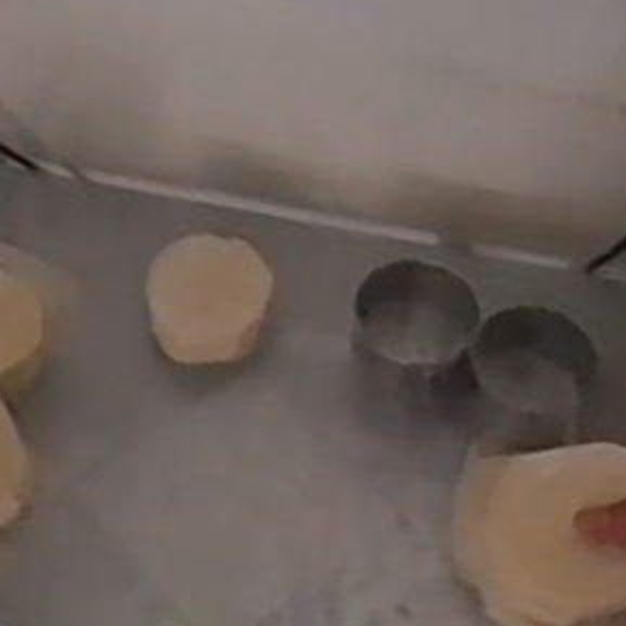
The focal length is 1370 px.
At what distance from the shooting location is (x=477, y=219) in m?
1.023

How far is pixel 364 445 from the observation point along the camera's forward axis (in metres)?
0.925

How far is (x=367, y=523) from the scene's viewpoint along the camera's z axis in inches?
34.44

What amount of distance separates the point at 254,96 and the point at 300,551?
1.021 ft

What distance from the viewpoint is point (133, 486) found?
2.863ft

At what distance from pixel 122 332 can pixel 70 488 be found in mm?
141

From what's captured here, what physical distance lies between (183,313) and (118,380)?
0.235ft

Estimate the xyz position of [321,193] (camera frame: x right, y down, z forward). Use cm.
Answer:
(0.6, -8.9, 102.4)

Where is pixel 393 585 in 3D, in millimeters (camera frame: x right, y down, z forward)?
(49, 170, 862)

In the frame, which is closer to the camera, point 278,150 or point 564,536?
point 564,536

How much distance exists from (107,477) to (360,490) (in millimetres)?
165

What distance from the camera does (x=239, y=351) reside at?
94.8cm

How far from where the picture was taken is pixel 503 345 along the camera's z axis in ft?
3.102

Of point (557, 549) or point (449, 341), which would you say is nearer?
point (557, 549)

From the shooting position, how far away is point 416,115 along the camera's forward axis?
0.940m

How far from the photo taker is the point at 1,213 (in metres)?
1.004

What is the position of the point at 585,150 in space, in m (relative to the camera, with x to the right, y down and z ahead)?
(0.185, -0.111, 0.951)

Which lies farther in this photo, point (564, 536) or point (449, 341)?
point (449, 341)

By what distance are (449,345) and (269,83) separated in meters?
0.218

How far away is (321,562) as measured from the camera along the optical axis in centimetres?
86.5

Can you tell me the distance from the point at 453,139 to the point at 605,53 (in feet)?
0.424
